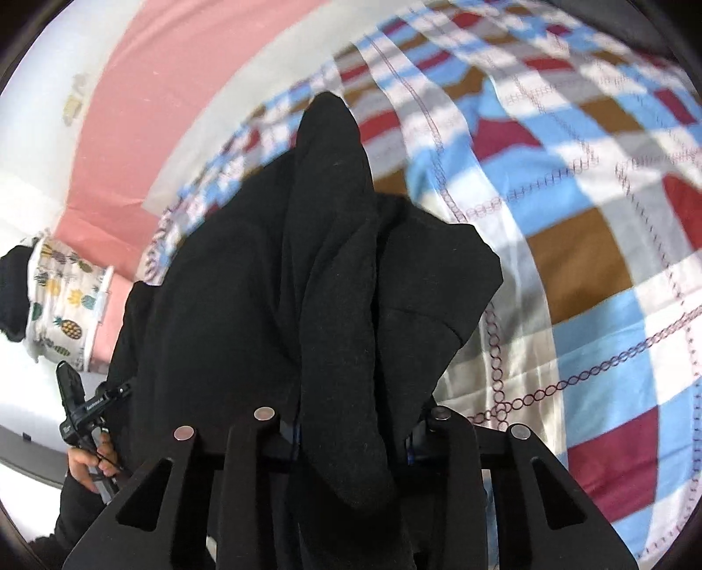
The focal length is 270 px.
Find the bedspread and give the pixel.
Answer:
[592,263]

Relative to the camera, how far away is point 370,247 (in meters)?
0.12

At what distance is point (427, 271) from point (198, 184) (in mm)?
919

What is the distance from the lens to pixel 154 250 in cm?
81.3

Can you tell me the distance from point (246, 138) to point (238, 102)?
18.3 cm

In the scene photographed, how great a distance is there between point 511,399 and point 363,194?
0.491 feet

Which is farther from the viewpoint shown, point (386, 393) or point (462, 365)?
point (462, 365)

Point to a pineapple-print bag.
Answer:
(66, 303)

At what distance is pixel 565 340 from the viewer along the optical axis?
126 mm

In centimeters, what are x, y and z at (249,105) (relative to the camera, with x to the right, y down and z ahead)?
(-31.0, -59.2, 64.9)

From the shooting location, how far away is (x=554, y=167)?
15.5 cm

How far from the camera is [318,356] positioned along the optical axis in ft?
0.31

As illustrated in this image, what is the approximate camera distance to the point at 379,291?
0.386 ft

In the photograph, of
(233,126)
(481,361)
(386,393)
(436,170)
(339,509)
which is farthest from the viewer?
(233,126)

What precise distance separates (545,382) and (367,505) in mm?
128

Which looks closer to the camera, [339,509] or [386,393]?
[339,509]

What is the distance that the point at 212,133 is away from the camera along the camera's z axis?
0.71 meters

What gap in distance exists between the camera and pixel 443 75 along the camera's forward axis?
0.29 metres

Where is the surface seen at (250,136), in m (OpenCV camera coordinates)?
(-0.266, -0.427, 0.602)
